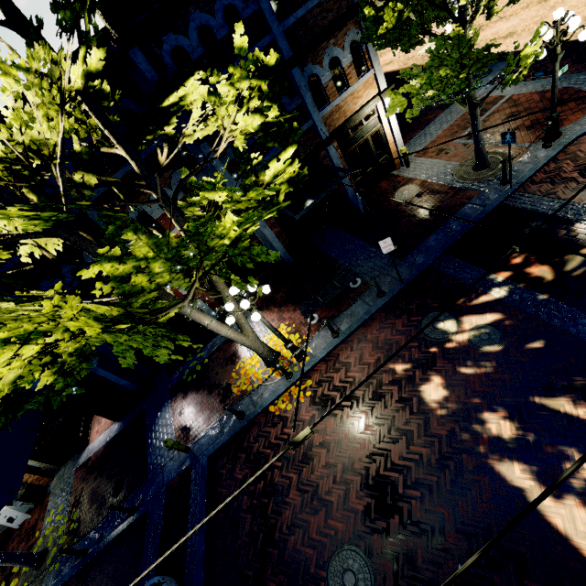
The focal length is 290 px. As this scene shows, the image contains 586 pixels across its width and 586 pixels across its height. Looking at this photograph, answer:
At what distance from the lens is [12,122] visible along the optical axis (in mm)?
5512

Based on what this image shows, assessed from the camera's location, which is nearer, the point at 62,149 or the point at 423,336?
the point at 62,149

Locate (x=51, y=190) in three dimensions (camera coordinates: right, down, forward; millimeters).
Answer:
(-7540, -3190, 9156)

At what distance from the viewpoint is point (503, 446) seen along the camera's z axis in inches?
232

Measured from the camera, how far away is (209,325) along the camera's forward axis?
8.20 m

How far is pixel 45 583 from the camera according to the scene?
9281 mm

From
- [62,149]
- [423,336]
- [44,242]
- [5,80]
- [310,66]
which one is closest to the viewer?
[62,149]

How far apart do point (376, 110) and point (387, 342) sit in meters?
9.64

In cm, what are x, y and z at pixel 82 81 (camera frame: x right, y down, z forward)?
(-313, -316, 437)

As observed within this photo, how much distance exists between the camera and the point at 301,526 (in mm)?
6797

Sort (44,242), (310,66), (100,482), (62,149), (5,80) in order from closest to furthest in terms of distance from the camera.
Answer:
(62,149) → (5,80) → (44,242) → (310,66) → (100,482)

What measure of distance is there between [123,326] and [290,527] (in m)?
6.07

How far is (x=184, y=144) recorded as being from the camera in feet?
33.1

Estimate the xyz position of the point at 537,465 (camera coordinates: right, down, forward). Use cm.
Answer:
(457, 322, 547)

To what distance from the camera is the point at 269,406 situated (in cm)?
929

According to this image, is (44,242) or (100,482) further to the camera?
(100,482)

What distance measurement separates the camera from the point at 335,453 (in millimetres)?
7418

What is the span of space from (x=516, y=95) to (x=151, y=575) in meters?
21.4

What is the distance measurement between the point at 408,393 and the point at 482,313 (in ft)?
9.49

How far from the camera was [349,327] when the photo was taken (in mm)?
9461

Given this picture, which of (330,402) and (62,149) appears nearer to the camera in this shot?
(62,149)

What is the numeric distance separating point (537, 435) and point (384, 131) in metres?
11.9

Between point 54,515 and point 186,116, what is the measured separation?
15078 mm
